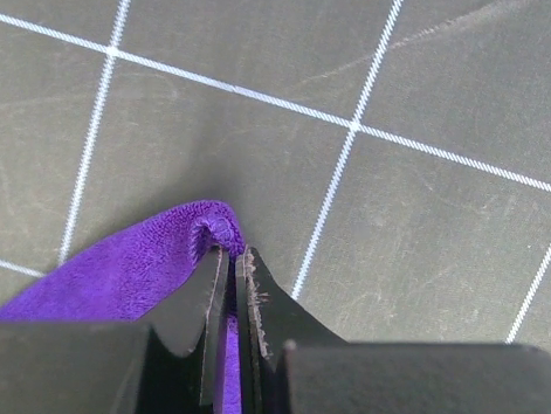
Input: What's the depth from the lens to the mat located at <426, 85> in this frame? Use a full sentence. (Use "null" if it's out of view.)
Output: The estimated depth of the mat located at <426, 85> from the camera is 200 mm.
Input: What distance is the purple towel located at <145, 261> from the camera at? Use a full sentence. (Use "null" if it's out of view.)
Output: The depth of the purple towel located at <145, 261> is 193 mm.
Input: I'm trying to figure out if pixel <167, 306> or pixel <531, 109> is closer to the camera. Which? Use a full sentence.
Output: Between pixel <531, 109> and pixel <167, 306>, the nearer to the camera turns out to be pixel <167, 306>.
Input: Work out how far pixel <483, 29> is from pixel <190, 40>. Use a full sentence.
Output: The real-world distance between pixel <483, 29> and pixel <190, 40> is approximately 123 mm.
